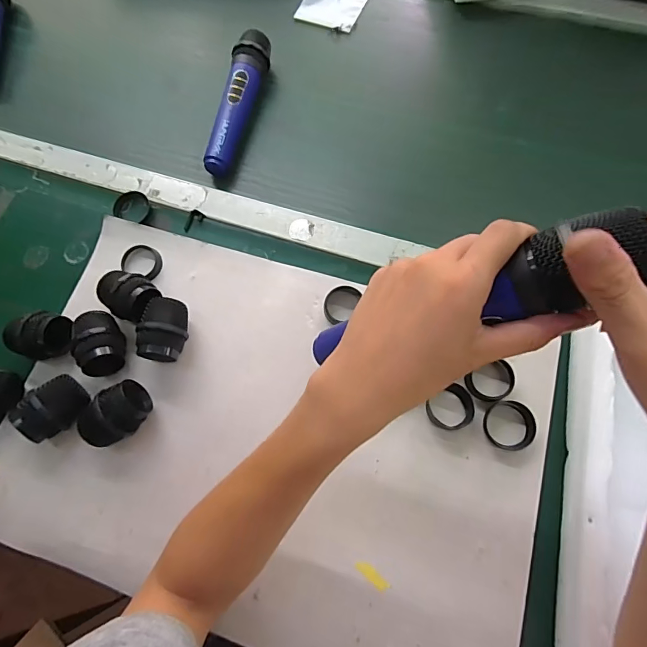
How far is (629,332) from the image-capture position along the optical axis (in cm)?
18.6

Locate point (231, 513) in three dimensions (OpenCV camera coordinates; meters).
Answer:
(-0.059, 0.123, 0.274)

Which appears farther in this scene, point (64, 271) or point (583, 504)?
point (64, 271)

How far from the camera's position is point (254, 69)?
1.721 feet

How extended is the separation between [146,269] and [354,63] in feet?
1.36

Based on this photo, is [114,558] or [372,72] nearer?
[114,558]

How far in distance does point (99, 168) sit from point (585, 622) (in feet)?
2.17

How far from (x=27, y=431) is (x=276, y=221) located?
0.32 meters

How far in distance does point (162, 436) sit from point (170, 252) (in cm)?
20.1

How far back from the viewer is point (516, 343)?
8.87 inches

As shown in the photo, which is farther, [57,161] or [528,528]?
[57,161]

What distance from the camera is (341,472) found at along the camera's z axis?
0.40 meters

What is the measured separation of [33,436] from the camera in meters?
0.39

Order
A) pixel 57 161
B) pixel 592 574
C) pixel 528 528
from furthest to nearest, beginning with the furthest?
pixel 57 161
pixel 528 528
pixel 592 574

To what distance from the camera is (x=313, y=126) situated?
0.58m

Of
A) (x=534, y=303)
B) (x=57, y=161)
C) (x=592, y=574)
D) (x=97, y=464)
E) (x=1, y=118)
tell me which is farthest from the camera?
(x=1, y=118)

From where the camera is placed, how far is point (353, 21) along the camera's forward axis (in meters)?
0.59

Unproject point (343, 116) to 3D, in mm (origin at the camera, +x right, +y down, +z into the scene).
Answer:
(29, -297, 595)

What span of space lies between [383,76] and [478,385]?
0.46m

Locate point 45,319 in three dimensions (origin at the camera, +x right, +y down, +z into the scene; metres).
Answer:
(-0.274, -0.004, 0.412)

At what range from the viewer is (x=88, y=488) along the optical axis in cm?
40.5

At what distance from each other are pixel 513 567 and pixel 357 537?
0.13 m

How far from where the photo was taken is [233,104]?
19.97 inches
